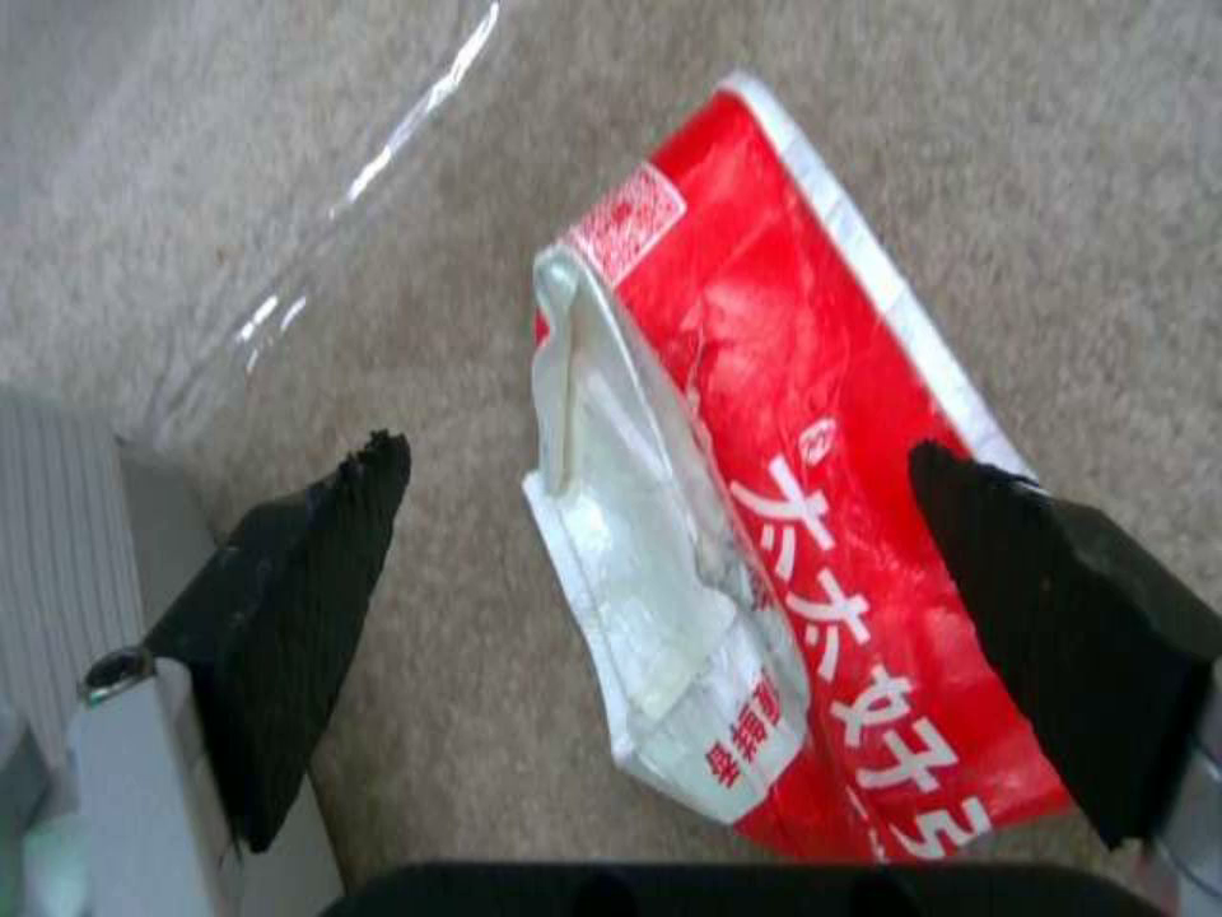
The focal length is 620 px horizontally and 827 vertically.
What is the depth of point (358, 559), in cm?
10.3
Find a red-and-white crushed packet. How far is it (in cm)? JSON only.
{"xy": [740, 371], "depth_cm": 14.5}
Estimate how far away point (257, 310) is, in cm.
23.1
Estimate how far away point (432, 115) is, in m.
0.220
